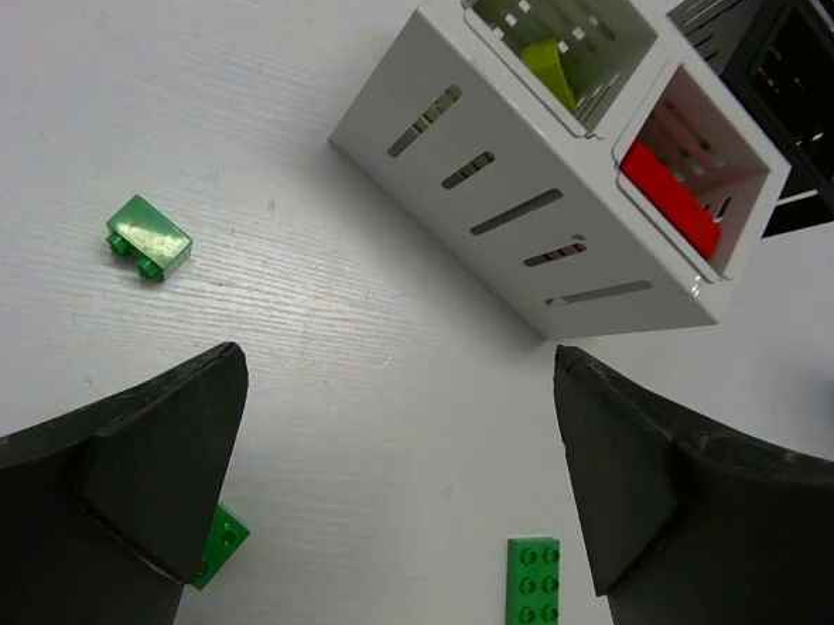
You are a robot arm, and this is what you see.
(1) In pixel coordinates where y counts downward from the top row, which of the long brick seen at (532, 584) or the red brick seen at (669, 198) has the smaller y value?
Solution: The red brick
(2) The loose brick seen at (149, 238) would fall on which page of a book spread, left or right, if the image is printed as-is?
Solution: Left
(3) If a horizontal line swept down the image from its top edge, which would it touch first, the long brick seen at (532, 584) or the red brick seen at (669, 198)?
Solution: The red brick
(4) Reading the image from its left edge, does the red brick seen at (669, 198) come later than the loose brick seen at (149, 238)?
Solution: Yes
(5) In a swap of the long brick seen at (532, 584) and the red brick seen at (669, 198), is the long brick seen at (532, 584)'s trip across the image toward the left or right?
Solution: Right
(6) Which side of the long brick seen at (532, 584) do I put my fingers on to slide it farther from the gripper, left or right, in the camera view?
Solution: Left
